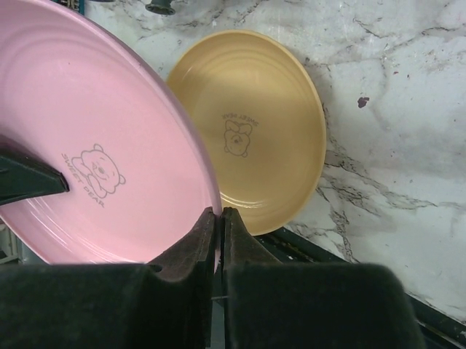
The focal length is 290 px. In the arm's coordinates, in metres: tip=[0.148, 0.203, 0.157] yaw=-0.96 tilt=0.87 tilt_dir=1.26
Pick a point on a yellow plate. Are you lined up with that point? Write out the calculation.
Yellow plate: at (248, 94)
Spot straight below the gripper: (311, 173)
Offset right in the picture ≈ -0.073 m
Offset up in the picture ≈ 0.070 m
Picture right, in the arm's axes = (cos(yaw), sin(yaw)) = (cos(-0.96), sin(-0.96)) = (0.574, -0.819)
Picture up, in the arm's axes = (-sin(yaw), cos(yaw)) = (0.819, 0.574)
Move = offset right × picture right + offset up × picture up = -0.073 × (0.574, -0.819) + 0.070 × (0.819, 0.574) = (0.015, 0.100) m
Goal = tip + move = (0.148, 0.203) + (0.015, 0.100) = (0.163, 0.303) m
Length of the move = √(0.015² + 0.100²) = 0.101 m
Lined up (within 0.02 m)? 0.101 ≥ 0.02, so no
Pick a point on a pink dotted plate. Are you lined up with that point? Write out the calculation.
Pink dotted plate: at (84, 105)
Spot straight below the gripper: (311, 173)
Offset right in the picture ≈ -0.087 m
Offset up in the picture ≈ 0.059 m
Picture right, in the arm's axes = (cos(yaw), sin(yaw)) = (cos(-0.96), sin(-0.96)) = (0.574, -0.819)
Picture up, in the arm's axes = (-sin(yaw), cos(yaw)) = (0.819, 0.574)
Move = offset right × picture right + offset up × picture up = -0.087 × (0.574, -0.819) + 0.059 × (0.819, 0.574) = (-0.002, 0.105) m
Goal = tip + move = (0.148, 0.203) + (-0.002, 0.105) = (0.146, 0.308) m
Length of the move = √((-0.002)² + 0.105²) = 0.105 m
Lined up (within 0.02 m)? 0.105 ≥ 0.02, so no
